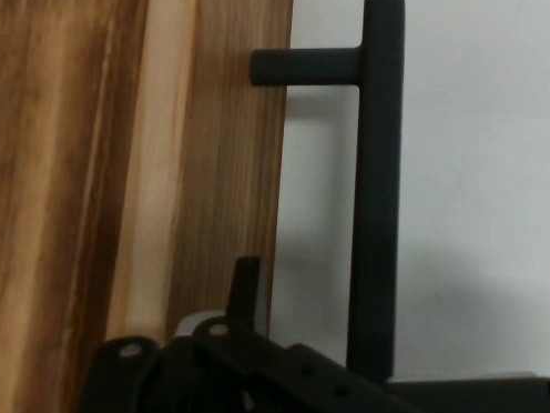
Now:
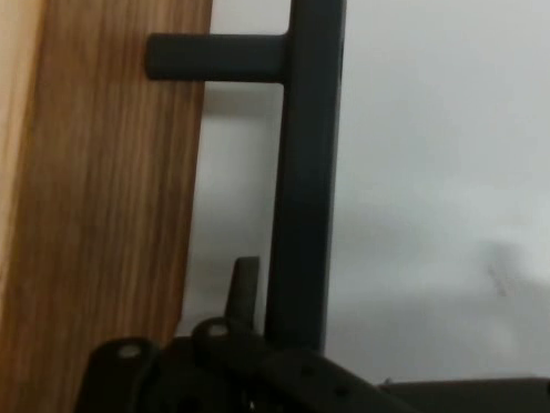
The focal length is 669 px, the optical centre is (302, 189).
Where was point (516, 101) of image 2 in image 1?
out of view
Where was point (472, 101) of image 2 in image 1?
out of view
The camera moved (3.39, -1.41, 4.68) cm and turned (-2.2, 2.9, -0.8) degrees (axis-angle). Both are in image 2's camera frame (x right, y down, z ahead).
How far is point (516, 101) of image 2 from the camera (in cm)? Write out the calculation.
In image 1: out of view, so can't triangulate
Estimated depth ≈ 22.2 cm
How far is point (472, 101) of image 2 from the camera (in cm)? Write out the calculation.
In image 1: out of view, so can't triangulate
Estimated depth ≈ 22.4 cm
